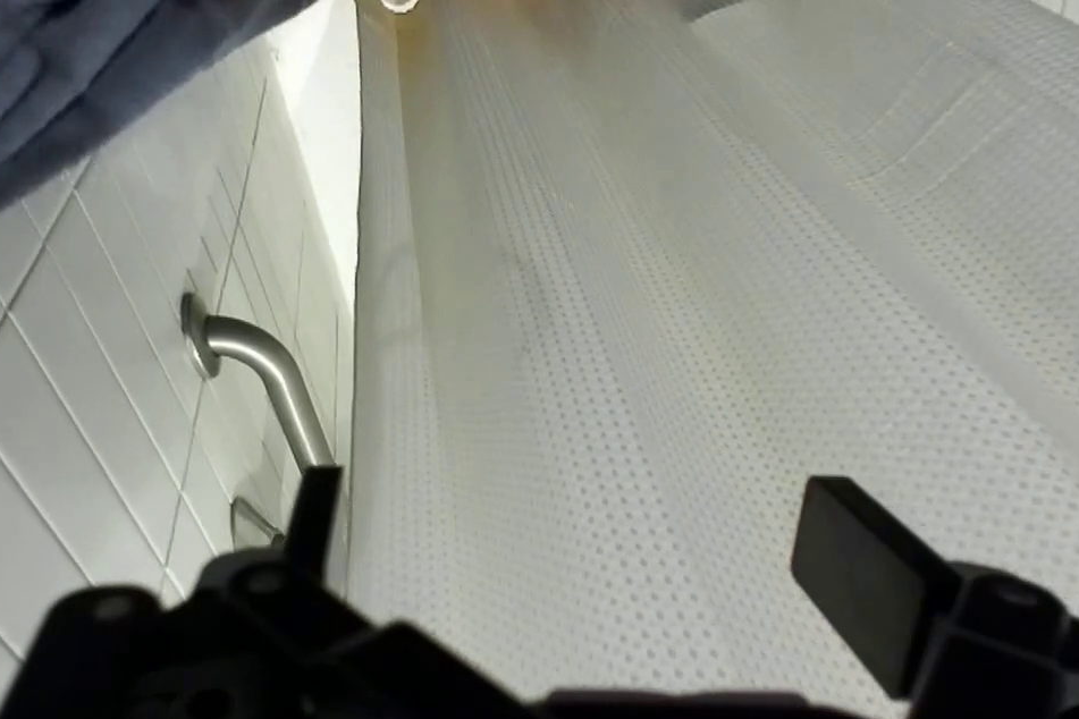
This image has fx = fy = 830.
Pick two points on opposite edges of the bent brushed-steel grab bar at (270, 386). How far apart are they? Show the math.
Real size ≈ 20.9 cm
Endpoints: (180, 299), (327, 441)
Size in the image = √((327 − 180)² + (441 − 299)²) = 204 px
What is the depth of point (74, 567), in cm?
47.6
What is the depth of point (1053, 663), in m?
0.093
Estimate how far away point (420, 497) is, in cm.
47.6
